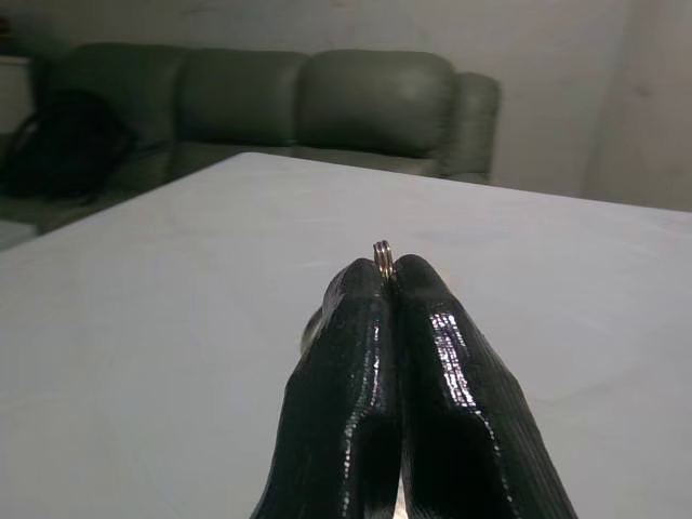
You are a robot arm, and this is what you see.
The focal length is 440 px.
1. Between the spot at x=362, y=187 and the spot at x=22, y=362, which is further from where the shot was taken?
the spot at x=362, y=187
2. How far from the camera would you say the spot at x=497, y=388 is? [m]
about 0.062 meters
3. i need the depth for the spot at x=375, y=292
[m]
about 0.079 meters
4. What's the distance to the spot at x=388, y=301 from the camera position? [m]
about 0.080 meters
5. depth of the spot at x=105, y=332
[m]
about 0.297 meters
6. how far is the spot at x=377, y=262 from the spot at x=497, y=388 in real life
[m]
about 0.048 meters
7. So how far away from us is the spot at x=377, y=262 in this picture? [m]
about 0.105 meters
